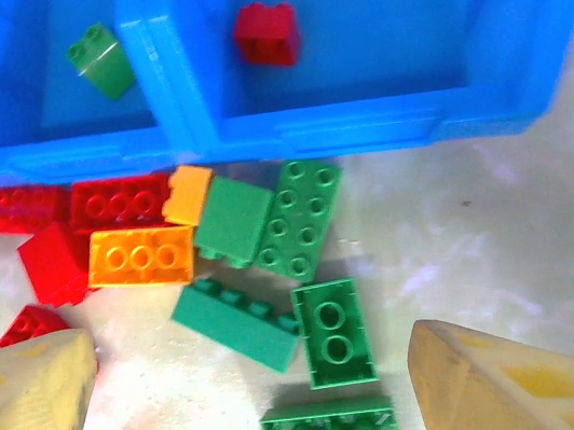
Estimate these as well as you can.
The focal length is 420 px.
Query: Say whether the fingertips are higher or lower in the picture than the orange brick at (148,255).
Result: lower
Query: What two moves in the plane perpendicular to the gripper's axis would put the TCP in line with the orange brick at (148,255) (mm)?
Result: 56 to the left, then 67 down
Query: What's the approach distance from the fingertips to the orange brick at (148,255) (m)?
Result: 0.132
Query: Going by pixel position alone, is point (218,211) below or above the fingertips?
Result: above
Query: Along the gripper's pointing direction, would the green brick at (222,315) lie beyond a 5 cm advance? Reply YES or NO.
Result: YES
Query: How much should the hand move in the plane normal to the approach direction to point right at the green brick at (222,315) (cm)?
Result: 1.2 to the left, then 7.7 down
